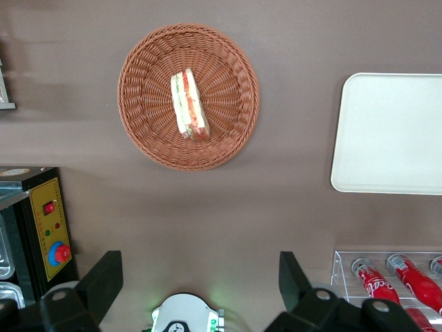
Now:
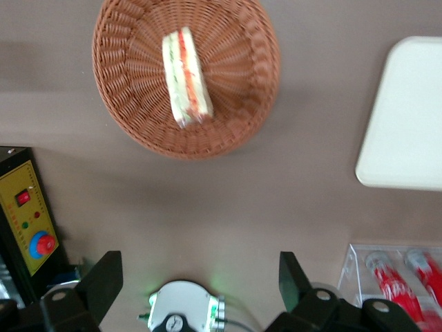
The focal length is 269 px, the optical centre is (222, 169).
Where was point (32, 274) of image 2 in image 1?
[48, 280]
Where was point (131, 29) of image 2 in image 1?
[147, 71]
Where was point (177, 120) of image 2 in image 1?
[181, 134]
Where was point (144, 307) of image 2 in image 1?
[147, 323]
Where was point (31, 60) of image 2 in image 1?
[68, 96]
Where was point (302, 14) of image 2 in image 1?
[275, 58]
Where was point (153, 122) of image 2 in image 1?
[161, 142]
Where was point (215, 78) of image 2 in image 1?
[211, 106]
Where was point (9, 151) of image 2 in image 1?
[41, 169]
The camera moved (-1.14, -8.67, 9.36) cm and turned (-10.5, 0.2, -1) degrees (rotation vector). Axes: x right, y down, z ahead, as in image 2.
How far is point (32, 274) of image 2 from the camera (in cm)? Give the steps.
Same point in image 1: (48, 280)
Lens distortion: small
Corrected for the turn = (48, 280) rotated by (10.5, -0.2, 1) degrees = (55, 223)
Shift in y = 223 - 274 = -51 px
Pixels from centre = 223 - 169 = 54 px
Depth = (focal length × move down - pixels from centre × move ahead) / shift = (269 × (-8.67) - 54 × 9.36) / (-51) = (-2332.23 - 505.44) / (-51) = -2837.67 / (-51) = 55.6 cm
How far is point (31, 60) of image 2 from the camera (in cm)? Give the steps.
Same point in image 1: (68, 96)
Lens distortion: small
Corrected for the turn = (68, 96) rotated by (10.5, -0.2, 1) degrees = (57, 36)
Shift in x = 57 - 31 = 26 px
Pixels from centre = 57 - 222 = -165 px
Depth = (focal length × move right - pixels from centre × move ahead) / shift = (269 × (-1.14) - (-165) × 9.36) / 26 = (-306.66 - (-1544.4)) / 26 = 1237.74 / 26 = 47.6 cm
